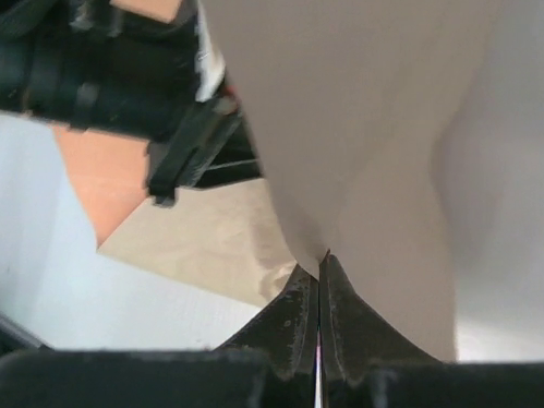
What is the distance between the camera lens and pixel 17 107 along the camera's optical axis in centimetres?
19.8

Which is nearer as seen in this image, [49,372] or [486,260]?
[49,372]

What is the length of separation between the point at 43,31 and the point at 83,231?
11.18 inches

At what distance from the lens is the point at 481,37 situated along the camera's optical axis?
248 millimetres

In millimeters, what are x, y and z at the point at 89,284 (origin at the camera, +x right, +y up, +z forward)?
(-161, -72, 439)

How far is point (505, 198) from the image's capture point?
0.245m

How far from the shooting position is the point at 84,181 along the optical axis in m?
0.438

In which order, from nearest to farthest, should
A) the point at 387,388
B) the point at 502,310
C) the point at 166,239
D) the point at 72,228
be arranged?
1. the point at 387,388
2. the point at 502,310
3. the point at 166,239
4. the point at 72,228

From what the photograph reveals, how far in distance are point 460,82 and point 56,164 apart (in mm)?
370

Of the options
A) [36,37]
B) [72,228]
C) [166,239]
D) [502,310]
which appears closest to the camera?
[36,37]

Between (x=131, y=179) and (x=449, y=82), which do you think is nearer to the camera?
(x=449, y=82)

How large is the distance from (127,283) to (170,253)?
2.38 inches

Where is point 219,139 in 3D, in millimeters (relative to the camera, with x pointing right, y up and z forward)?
(-24, 30, 225)

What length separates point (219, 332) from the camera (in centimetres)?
35.8

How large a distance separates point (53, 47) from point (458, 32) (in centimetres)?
19.5

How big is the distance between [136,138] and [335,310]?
0.520 feet

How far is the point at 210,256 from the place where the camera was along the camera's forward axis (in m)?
0.357

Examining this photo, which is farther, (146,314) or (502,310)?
(146,314)

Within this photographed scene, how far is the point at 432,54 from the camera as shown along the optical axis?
24.4 centimetres

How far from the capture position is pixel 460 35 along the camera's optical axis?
0.246m

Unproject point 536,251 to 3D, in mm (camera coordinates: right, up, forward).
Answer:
(142, -25, 237)

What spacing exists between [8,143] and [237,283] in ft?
1.016

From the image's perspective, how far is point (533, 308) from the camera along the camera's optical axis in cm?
23.8
